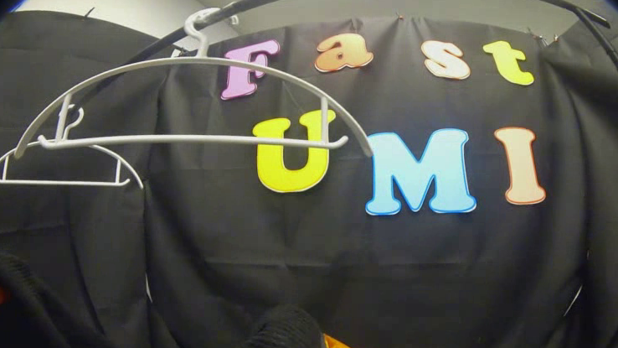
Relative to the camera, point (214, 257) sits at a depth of 82.3 centimeters.
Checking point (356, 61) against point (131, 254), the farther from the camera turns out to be point (356, 61).
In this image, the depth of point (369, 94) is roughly 88.9 centimeters.
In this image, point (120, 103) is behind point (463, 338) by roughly 29.4 centimeters.
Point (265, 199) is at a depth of 84.5 centimeters.
